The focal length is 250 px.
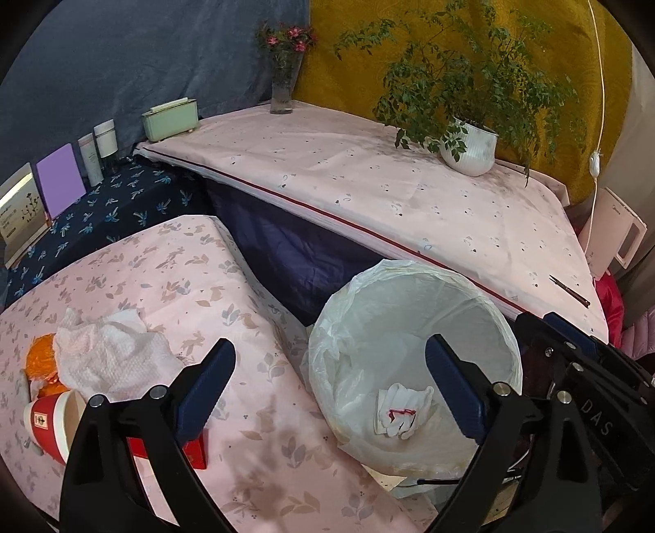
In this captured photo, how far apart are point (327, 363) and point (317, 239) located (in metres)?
0.45

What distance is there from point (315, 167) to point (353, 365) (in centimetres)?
38.2

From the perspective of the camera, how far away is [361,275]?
29.1 cm

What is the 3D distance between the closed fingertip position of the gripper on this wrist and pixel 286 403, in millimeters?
116

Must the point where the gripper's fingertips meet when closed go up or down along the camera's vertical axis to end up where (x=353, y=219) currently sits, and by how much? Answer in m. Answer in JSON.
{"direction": "up", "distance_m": 0.103}

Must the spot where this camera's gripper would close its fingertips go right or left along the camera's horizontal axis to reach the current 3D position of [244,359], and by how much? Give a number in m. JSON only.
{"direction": "left", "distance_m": 0.082}

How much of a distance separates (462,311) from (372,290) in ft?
0.45

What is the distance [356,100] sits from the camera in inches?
34.41

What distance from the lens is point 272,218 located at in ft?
2.22

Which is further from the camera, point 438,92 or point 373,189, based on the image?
point 438,92

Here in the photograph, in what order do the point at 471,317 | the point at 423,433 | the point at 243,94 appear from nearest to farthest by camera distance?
the point at 471,317 → the point at 423,433 → the point at 243,94

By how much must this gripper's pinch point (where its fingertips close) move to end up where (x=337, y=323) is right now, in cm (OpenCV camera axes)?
(1.0, 2.2, 11.7)

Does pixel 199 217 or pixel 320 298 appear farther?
pixel 320 298

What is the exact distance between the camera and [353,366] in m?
0.41

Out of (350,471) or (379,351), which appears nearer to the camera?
(350,471)

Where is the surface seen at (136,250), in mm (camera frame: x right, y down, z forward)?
(-311, -25, 320)

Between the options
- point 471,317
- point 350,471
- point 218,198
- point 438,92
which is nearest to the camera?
point 350,471

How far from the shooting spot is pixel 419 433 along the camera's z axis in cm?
34.1

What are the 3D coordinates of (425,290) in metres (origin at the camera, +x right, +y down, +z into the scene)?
(0.134, 0.034, 0.331)

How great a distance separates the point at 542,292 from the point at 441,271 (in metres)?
0.18

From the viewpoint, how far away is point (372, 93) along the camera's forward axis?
0.81 meters

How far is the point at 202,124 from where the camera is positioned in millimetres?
744

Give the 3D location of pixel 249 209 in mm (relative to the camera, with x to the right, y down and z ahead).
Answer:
(-230, -165, 698)

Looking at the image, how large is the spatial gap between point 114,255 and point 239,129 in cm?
57.1

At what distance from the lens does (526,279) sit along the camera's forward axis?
0.959 feet

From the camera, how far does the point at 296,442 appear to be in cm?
17.4

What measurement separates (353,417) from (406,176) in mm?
487
